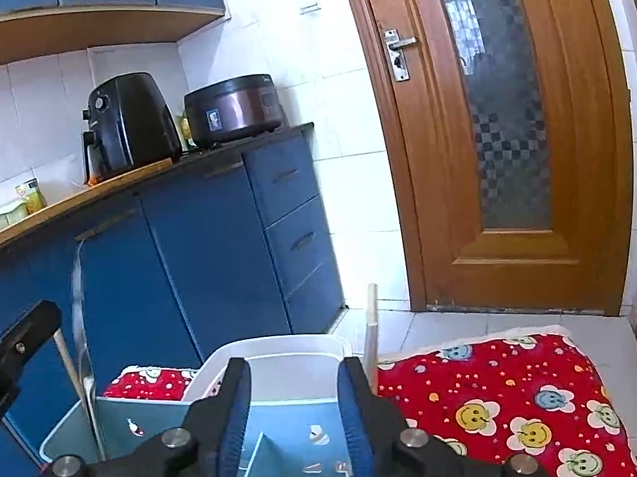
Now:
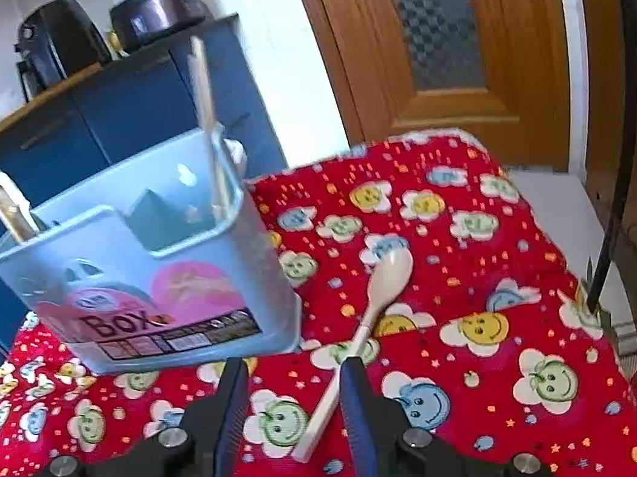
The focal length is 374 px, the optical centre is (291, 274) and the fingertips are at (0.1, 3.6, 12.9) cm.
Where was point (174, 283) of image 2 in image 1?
out of view
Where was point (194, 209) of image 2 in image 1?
[316, 465]
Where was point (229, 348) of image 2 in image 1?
out of view
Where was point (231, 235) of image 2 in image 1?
out of view
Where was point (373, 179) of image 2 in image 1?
[480, 395]
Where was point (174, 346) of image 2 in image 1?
out of view
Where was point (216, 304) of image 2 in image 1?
out of view
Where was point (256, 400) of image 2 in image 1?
out of view
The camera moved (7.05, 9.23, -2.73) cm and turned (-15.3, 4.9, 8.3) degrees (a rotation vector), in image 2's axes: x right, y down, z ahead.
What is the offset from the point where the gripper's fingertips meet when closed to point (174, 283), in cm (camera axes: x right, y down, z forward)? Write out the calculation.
In image 1: out of view, so can't triangulate
Depth by eye ≈ 19.6 cm
Right of the camera ≈ -6.4 cm
Down from the camera ≈ 0.5 cm
Offset = (right, down, depth) - fingertips = (-6.4, 0.5, 19.6) - (0.1, 3.6, 12.9) = (-6.5, -3.1, 6.7) cm
Would closing now pinch that exact spot? no
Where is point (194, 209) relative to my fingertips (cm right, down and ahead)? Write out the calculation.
In image 1: (316, 465)
Lens distortion: too large to triangulate
Depth by eye ≈ 23.3 cm
Right of the camera ≈ -6.3 cm
Down from the camera ≈ -4.2 cm
Offset = (right, down, depth) - fingertips = (-6.3, -4.2, 23.3) - (0.1, 3.6, 12.9) = (-6.4, -7.8, 10.4) cm
Would closing now pinch that exact spot? no
